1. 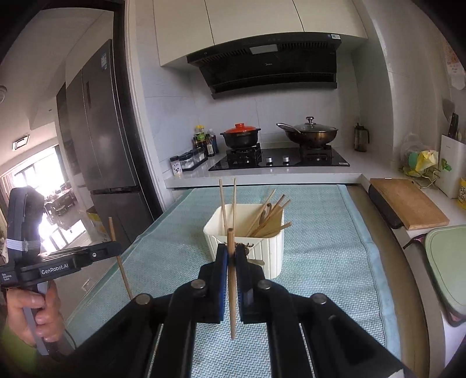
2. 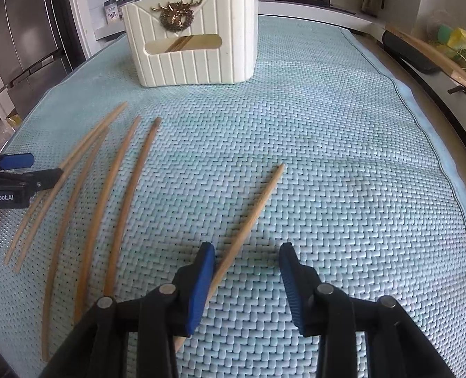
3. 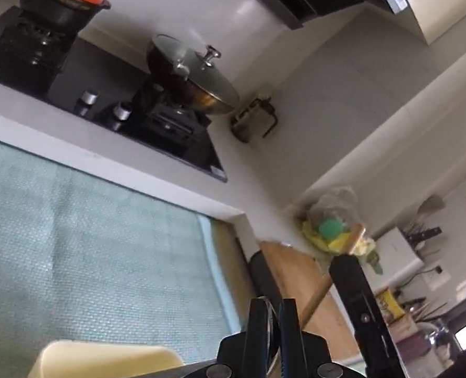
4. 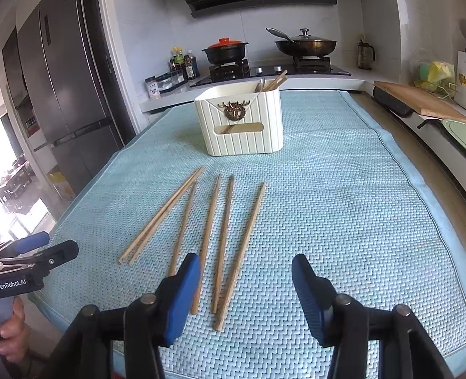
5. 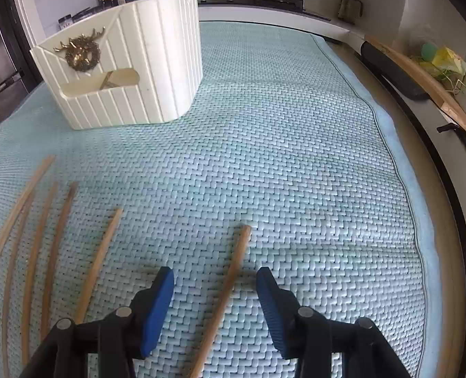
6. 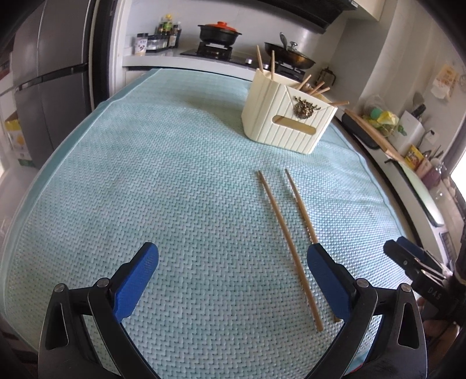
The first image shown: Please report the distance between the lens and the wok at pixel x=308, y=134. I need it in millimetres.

Somewhere near 799 millimetres.

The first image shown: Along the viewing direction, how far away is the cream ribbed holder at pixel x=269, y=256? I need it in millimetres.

The cream ribbed holder at pixel x=269, y=256 sits about 334 millimetres away.

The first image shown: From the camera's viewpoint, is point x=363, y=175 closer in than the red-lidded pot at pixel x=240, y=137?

yep

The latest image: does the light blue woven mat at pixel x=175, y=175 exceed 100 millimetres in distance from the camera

yep

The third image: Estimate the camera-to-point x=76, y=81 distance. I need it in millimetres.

It's about 675 millimetres away.

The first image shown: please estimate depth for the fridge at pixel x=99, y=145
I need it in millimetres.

The camera is 978 millimetres from the fridge at pixel x=99, y=145.

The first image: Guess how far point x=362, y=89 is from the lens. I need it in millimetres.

Somewhere near 760 millimetres.

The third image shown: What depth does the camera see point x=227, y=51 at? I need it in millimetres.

Close to 1111 millimetres.

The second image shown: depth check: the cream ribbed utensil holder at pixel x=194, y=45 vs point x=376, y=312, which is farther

The cream ribbed utensil holder at pixel x=194, y=45 is deeper.

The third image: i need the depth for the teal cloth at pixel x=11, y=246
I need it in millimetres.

The depth is 380 millimetres.

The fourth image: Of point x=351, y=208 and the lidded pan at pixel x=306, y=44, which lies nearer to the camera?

Point x=351, y=208, by the look of it.

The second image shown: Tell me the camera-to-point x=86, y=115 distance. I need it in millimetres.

The camera is 240 millimetres from point x=86, y=115.

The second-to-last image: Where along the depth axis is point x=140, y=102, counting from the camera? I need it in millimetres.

Its depth is about 172 millimetres.

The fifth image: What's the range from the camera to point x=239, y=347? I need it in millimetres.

Roughly 96 millimetres from the viewpoint.

